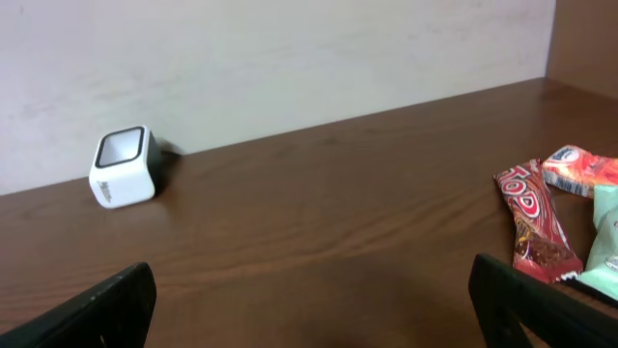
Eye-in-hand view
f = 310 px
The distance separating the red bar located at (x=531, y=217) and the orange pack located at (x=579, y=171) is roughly 10 cm.
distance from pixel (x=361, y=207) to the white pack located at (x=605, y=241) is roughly 22 cm
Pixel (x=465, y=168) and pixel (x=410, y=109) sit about 23 cm from each other.
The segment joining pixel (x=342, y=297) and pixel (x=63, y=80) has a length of 57 cm.
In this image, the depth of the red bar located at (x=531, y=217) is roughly 29 cm.
